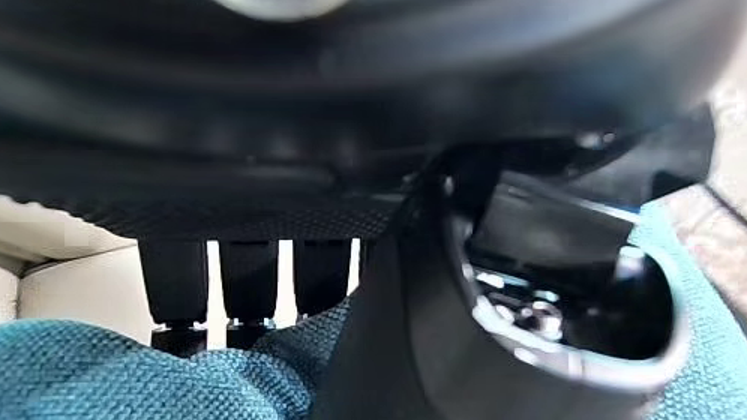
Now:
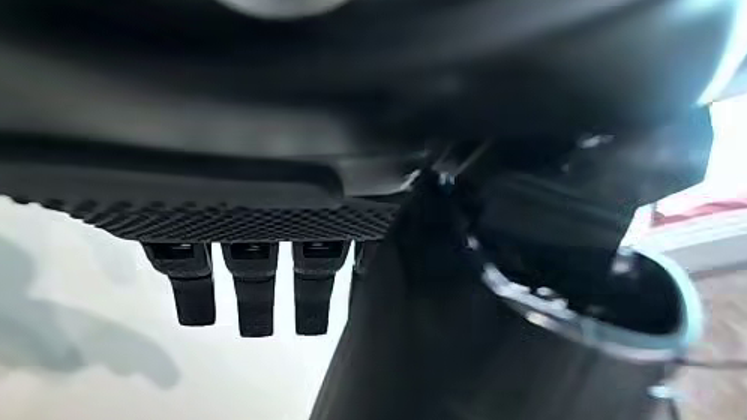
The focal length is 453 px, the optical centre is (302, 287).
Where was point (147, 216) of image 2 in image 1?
on the gripper
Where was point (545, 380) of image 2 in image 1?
on the gripper
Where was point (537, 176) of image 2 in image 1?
on the gripper
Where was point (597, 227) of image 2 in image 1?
on the gripper
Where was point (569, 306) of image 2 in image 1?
on the gripper
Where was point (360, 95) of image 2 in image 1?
on the gripper
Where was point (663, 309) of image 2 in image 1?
on the gripper
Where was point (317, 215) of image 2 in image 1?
on the gripper
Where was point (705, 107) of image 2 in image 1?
on the gripper
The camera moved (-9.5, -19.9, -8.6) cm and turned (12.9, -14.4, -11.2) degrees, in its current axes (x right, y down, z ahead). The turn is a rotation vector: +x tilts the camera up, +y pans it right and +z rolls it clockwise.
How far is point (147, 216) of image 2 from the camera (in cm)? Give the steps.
Same point in image 1: it moves with the camera, so can't triangulate
Depth ≈ 8.2 cm
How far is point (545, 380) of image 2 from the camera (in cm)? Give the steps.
Same point in image 1: it moves with the camera, so can't triangulate
Depth ≈ 5.8 cm
